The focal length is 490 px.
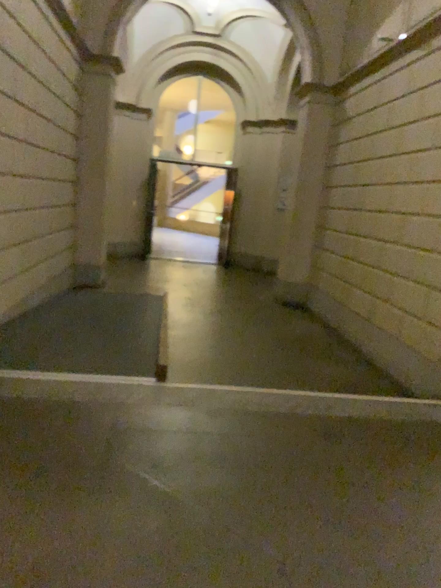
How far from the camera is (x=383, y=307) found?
187 inches

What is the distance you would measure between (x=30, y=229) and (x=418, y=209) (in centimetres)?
339

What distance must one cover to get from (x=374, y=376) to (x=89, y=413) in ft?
9.64

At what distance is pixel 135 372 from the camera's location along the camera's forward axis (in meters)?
3.06

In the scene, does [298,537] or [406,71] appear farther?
[406,71]

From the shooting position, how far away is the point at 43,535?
1.48 metres

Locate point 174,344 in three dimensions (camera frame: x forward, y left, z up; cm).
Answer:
(469, 43, -54)

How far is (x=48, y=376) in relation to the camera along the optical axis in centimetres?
270

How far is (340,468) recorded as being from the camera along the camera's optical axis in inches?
80.8

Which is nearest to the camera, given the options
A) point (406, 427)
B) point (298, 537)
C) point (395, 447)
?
point (298, 537)

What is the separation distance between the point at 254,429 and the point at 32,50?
362cm

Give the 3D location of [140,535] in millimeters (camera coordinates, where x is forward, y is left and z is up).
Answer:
(1526, 246, -766)

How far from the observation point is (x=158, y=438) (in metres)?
2.13

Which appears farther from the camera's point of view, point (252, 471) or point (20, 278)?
point (20, 278)

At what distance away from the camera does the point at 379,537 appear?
1.65 metres

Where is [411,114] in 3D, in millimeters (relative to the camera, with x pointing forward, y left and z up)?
(4473, -1735, 1565)

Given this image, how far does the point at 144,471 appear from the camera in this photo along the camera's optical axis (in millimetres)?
1879

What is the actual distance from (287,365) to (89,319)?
183cm

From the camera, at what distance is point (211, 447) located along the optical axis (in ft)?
6.90

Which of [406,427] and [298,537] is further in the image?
[406,427]

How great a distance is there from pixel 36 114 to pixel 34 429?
318 cm

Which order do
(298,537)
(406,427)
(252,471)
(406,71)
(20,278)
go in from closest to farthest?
(298,537), (252,471), (406,427), (20,278), (406,71)

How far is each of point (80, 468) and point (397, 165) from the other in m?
3.99
